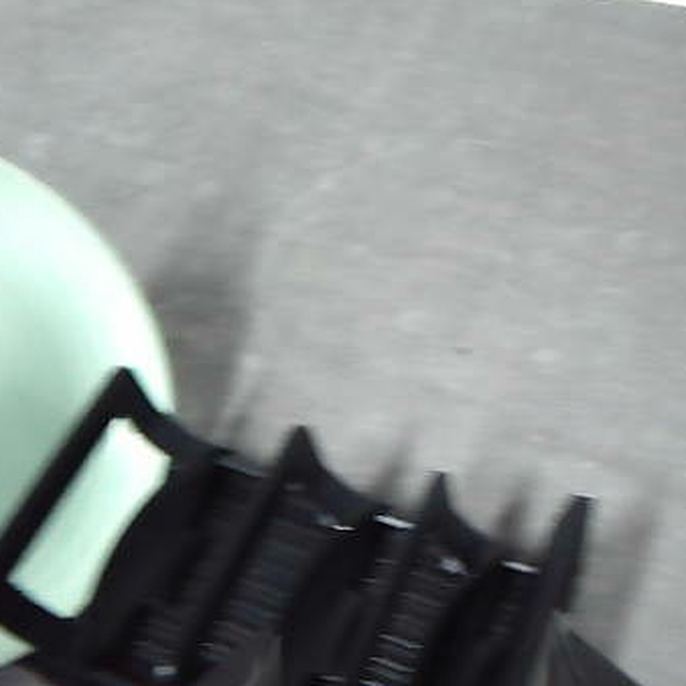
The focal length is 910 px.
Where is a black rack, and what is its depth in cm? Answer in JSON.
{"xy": [244, 546], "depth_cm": 31.7}
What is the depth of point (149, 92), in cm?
55.4
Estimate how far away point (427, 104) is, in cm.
53.2
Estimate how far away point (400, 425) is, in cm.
42.0
